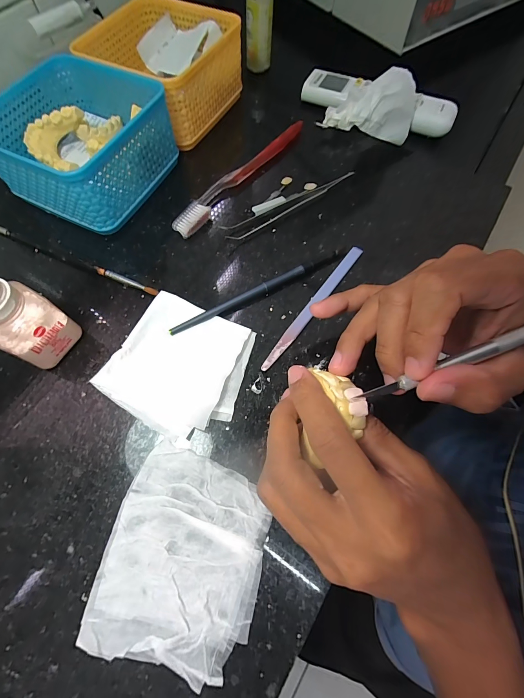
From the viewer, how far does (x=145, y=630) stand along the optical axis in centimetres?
16.1

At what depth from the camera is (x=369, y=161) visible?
1.036 feet

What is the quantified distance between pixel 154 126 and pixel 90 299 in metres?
0.161

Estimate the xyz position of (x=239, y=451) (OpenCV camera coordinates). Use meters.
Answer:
(-0.017, 0.068, 0.198)

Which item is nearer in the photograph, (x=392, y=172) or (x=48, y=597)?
(x=48, y=597)

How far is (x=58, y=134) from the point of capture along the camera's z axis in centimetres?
26.8

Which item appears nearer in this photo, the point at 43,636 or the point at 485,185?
the point at 43,636

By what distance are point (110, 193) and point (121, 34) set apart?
22.0 cm

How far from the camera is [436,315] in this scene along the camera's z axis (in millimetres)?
134

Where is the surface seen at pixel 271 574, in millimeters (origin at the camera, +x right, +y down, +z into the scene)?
(4, 131, 174)

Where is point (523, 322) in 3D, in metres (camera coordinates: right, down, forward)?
(0.127, -0.014, 0.153)

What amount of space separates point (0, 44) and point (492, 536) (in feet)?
2.252

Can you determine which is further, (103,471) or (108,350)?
(108,350)

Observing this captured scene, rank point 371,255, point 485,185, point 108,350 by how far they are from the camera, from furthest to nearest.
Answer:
point 485,185, point 371,255, point 108,350

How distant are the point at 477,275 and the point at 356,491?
10.8 centimetres

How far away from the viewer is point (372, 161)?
317 mm

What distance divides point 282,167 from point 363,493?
0.296 metres

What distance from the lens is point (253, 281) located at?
24.8 centimetres

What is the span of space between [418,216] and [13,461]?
14.90 inches

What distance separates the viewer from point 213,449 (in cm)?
19.8

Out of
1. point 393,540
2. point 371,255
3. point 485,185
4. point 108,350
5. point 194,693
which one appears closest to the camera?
point 393,540

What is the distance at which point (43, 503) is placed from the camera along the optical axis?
7.12 inches

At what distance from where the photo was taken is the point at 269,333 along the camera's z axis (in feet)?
0.757
